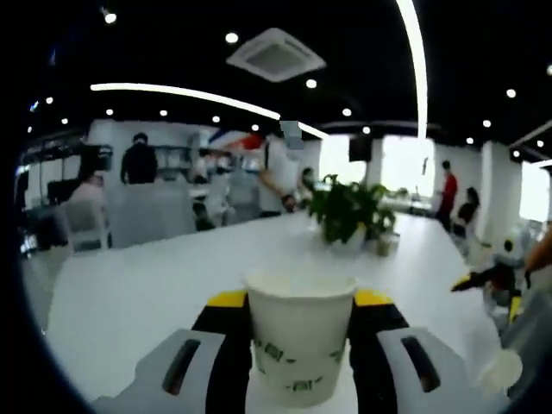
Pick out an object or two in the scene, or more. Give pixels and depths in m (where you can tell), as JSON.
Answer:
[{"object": "white table", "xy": [155, 285], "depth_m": 0.366}, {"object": "white paper cup", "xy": [299, 335]}, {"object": "potted plant", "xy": [349, 211], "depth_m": 0.633}]

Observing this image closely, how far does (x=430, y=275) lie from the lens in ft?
1.62

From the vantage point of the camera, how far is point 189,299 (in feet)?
1.16

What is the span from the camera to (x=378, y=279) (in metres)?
0.51

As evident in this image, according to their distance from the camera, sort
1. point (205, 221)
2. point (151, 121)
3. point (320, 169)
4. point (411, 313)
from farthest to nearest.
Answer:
1. point (320, 169)
2. point (151, 121)
3. point (205, 221)
4. point (411, 313)

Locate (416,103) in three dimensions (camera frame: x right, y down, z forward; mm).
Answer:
(2516, -2243, 2669)

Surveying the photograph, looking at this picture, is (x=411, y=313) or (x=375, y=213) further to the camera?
(x=375, y=213)

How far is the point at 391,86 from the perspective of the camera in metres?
2.40

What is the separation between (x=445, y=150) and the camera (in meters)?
3.55

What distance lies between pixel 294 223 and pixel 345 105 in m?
3.83

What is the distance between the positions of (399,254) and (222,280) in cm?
69.9

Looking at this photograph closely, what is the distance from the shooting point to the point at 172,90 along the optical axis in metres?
2.14

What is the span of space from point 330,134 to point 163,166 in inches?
199.03

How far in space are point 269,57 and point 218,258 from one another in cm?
222.8

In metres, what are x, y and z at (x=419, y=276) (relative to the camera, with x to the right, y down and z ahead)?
(0.434, 0.223, 0.500)

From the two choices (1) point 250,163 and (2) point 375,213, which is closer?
(2) point 375,213

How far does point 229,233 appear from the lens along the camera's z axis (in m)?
0.87

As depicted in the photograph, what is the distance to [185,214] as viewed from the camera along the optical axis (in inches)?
31.79
